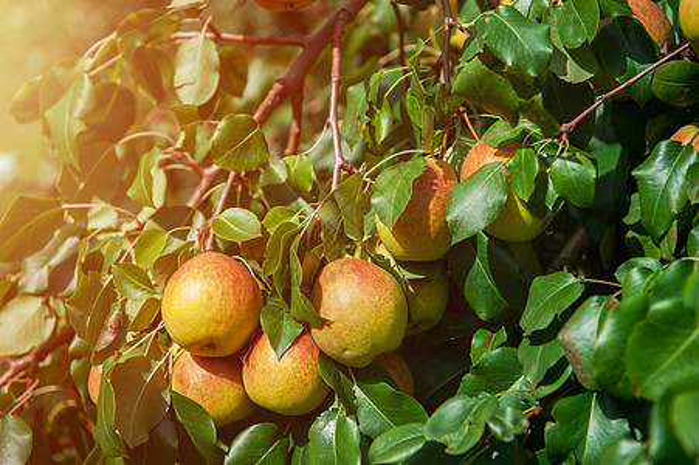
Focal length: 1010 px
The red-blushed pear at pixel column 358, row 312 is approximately 6.6 centimeters in width.
